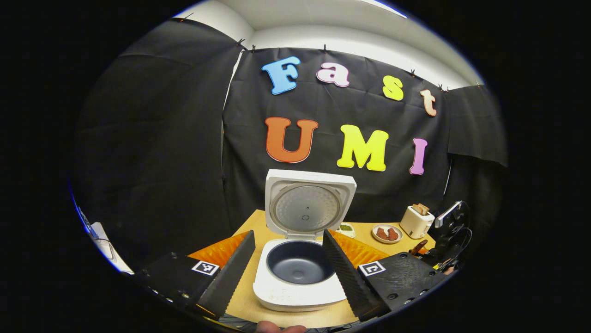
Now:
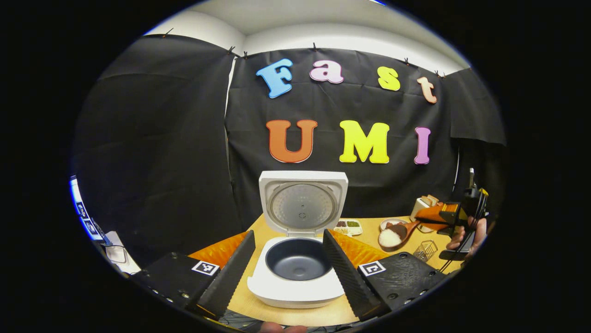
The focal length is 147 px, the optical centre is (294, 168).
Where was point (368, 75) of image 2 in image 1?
[373, 82]
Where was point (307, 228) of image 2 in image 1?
[307, 231]
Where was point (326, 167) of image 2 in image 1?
[325, 170]
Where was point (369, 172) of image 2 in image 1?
[365, 179]
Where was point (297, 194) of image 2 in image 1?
[304, 195]
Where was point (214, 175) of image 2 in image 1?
[206, 169]
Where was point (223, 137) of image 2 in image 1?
[219, 130]
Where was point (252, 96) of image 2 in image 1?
[254, 91]
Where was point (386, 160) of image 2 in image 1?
[382, 168]
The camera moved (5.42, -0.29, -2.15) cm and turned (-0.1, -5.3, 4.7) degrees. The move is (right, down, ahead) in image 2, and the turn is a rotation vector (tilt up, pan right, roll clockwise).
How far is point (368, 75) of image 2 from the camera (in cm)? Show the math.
Same point in image 1: (373, 82)
Lens distortion: too large to triangulate
Depth: about 69.3 cm
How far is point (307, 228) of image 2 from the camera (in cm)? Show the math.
Same point in image 1: (307, 231)
Lens distortion: too large to triangulate
Depth: about 41.8 cm
